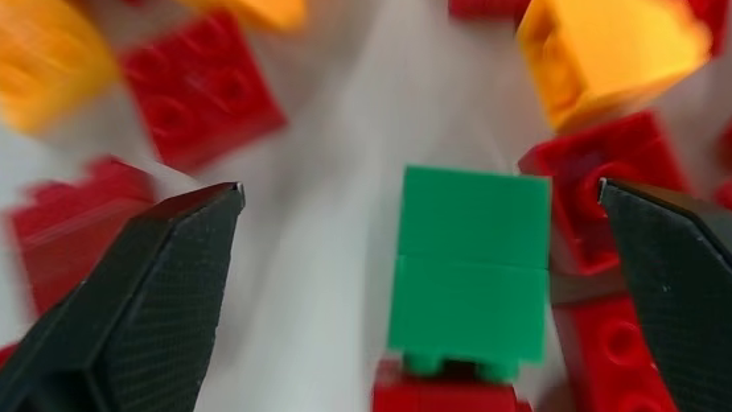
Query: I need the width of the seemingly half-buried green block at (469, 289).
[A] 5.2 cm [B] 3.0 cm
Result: [B] 3.0 cm
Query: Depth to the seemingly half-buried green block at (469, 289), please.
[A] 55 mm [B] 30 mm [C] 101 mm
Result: [C] 101 mm
